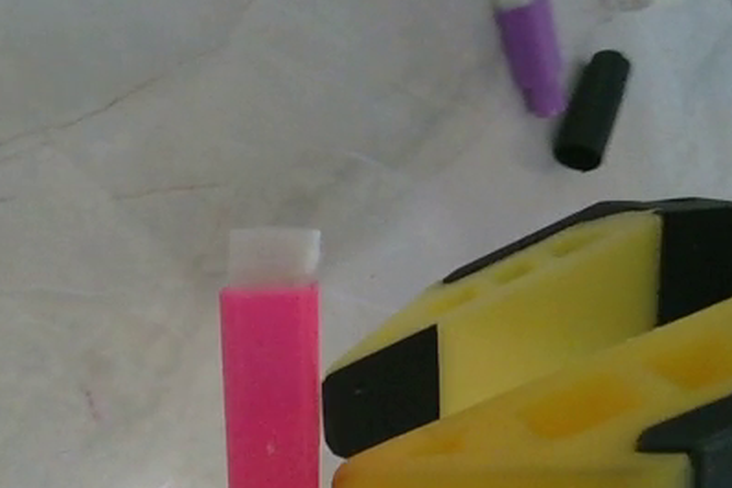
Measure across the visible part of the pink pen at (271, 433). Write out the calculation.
Physical size ≈ 1.0 cm
Endpoints: (227, 433), (319, 433)
Size in the image = 319 - 227 = 92 px
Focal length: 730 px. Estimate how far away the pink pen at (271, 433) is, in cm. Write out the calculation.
Distance from the camera = focal length × physical size / size in the image = 730 × 1.0 / 92 = 7.9 cm
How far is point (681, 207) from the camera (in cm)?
11.8
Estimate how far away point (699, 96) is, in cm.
30.9
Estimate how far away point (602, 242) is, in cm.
11.8
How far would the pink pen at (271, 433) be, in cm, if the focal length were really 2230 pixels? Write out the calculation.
Distance from the camera = focal length × physical size / size in the image = 2230 × 1.0 / 92 = 24.2 cm
